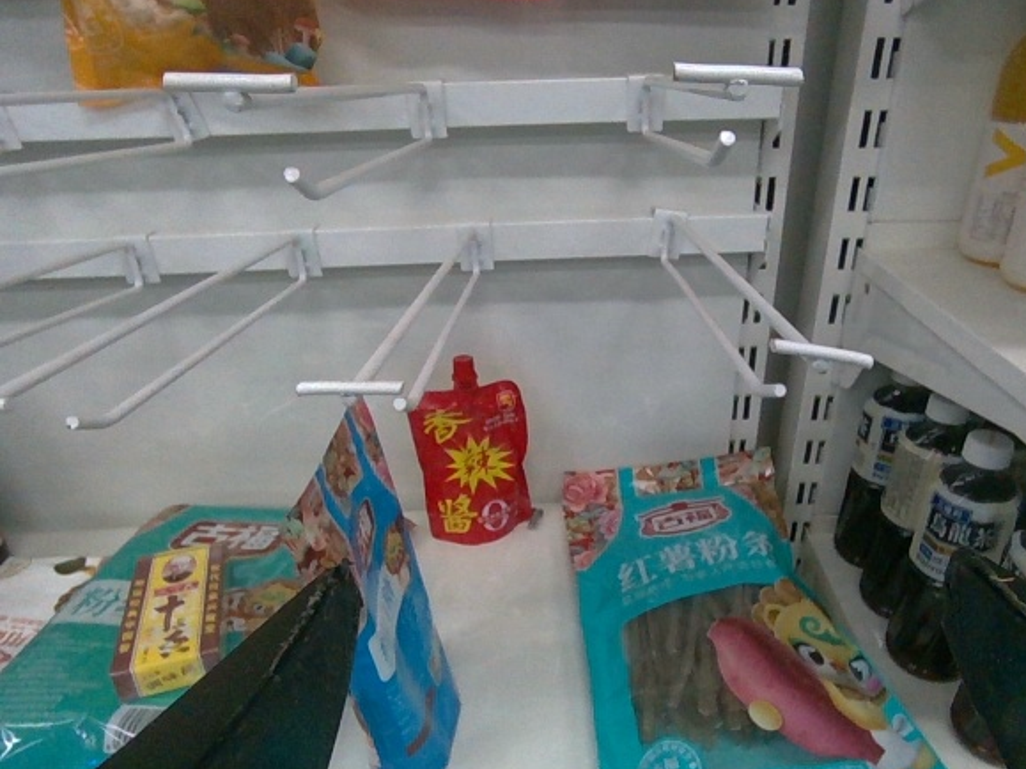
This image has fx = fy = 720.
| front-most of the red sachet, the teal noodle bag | the teal noodle bag |
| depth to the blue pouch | 40.8 cm |
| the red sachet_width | 9.3 cm |
